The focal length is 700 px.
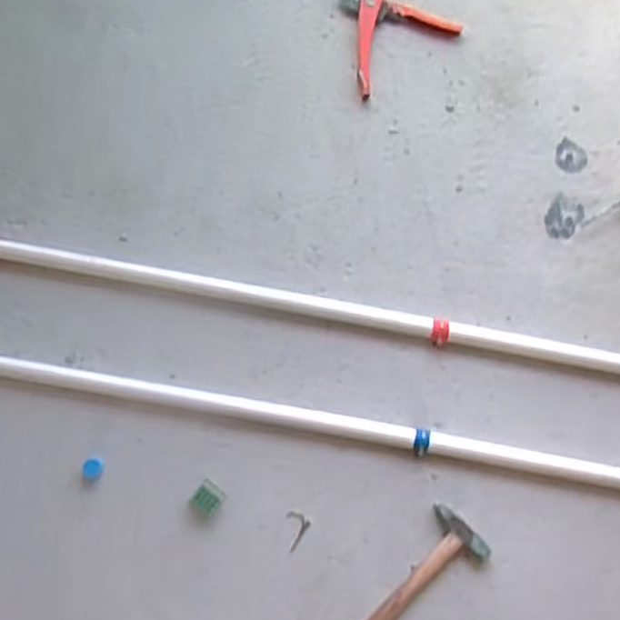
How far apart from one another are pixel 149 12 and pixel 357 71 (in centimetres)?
35.3

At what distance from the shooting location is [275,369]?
105.6cm

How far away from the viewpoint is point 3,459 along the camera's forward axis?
1.012 m

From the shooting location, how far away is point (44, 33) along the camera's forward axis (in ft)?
3.649

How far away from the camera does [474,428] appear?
3.497 feet

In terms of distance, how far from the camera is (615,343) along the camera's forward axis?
43.66 inches

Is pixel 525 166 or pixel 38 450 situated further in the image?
pixel 525 166

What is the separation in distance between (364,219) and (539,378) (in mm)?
359

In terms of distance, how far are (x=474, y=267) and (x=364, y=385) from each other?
0.253 meters

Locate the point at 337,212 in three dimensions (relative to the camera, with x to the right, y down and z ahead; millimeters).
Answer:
(43, -152, 1093)

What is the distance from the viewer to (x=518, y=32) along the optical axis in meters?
1.168

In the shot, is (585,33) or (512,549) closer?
(512,549)

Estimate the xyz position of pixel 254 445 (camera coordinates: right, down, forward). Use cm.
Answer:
(-8.2, 19.7, 102.6)

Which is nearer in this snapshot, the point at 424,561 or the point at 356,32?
the point at 424,561

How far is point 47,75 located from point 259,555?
0.808 m

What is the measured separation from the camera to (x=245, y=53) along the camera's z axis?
1.116m

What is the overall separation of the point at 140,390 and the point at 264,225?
310 mm

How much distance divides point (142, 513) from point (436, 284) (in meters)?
0.556

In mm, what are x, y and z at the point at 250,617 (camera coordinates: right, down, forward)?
(-86, 441, 1012)

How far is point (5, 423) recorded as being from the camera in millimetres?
1013

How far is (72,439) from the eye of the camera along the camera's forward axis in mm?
1006
